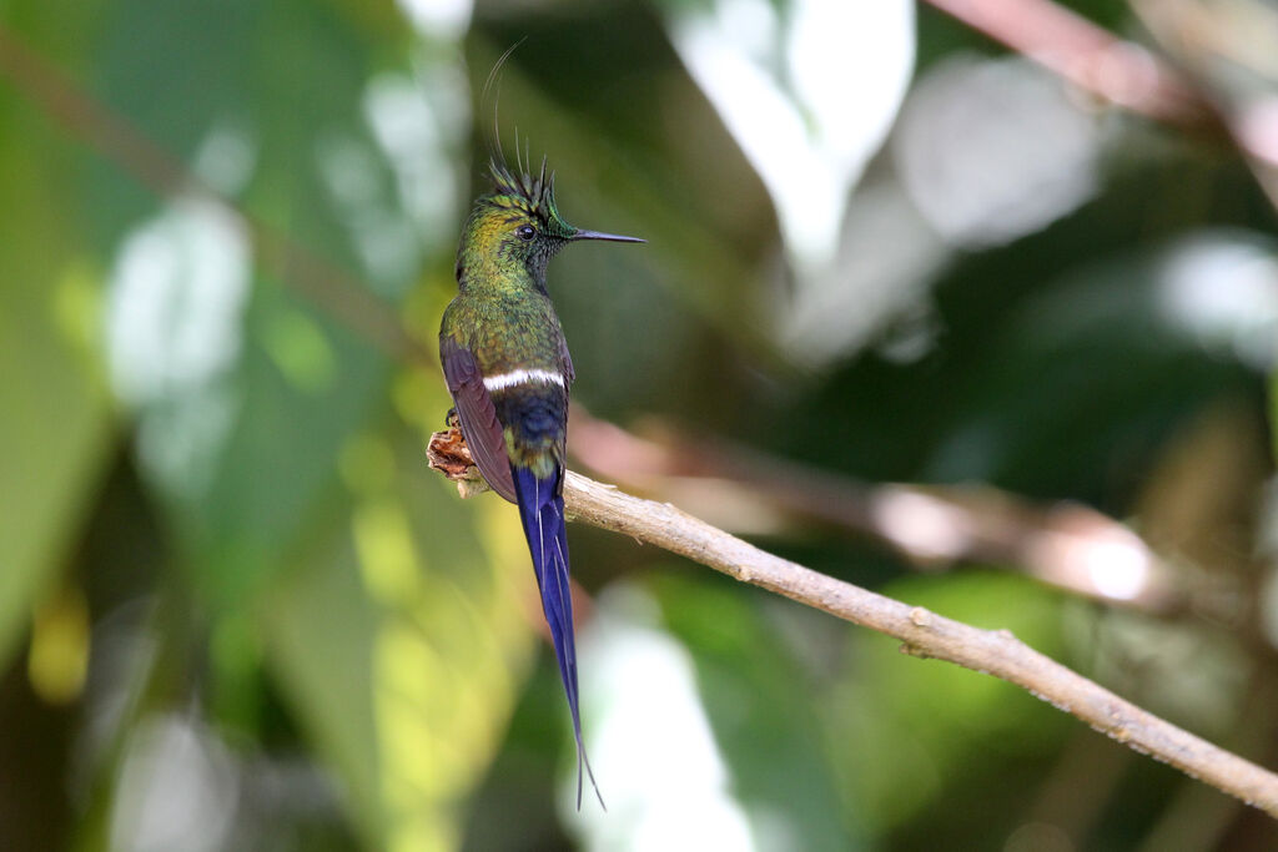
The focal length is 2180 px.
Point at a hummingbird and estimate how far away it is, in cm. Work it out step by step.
Location: (522, 381)
Edges: (496, 156), (578, 805)
Size in pixels = √((578 − 496)² + (805 − 156)²) = 654 px
Actual size ≈ 9.8 cm
Depth = focal length × actual size ÷ size in pixels = 2180 × 9.8 ÷ 654 = 32.7 cm
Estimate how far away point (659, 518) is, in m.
0.297
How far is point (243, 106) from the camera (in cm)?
42.2
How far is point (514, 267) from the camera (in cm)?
34.6
